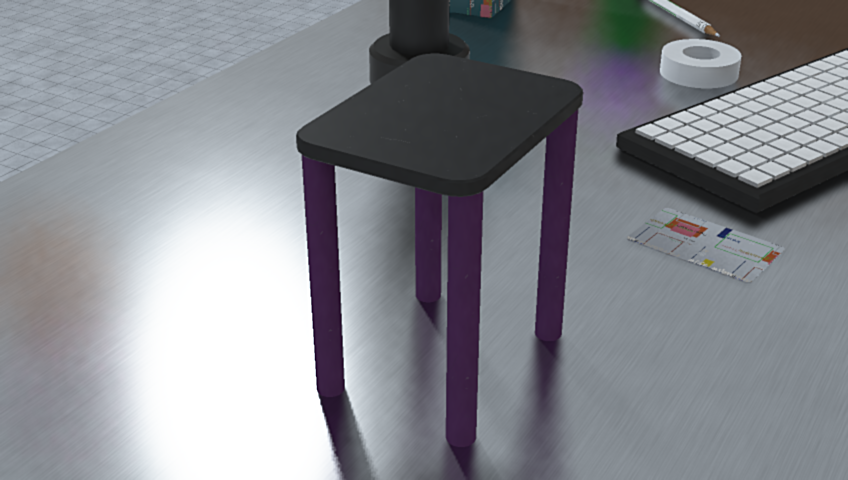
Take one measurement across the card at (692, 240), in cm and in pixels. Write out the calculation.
Real size ≈ 8.5 cm
Edge pixels: (644, 224), (767, 265)
Size in pixels = √((767 − 644)² + (265 − 224)²) = 130 px
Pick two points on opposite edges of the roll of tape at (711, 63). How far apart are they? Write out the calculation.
Real size ≈ 6.4 cm
Edge pixels: (661, 63), (739, 63)
Size in pixels = 739 − 661 = 78 px
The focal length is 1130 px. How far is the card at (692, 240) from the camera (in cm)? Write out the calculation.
Distance from the camera = focal length × real size ÷ size in pixels = 1130 × 8.5 ÷ 130 = 73.9 cm
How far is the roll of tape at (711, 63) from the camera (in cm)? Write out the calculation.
Distance from the camera = focal length × real size ÷ size in pixels = 1130 × 6.4 ÷ 78 = 92.7 cm
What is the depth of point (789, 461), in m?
0.545
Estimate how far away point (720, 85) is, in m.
0.945
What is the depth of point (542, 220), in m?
0.598
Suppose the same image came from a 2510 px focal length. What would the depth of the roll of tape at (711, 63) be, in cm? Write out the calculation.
Distance from the camera = focal length × real size ÷ size in pixels = 2510 × 6.4 ÷ 78 = 205.9 cm
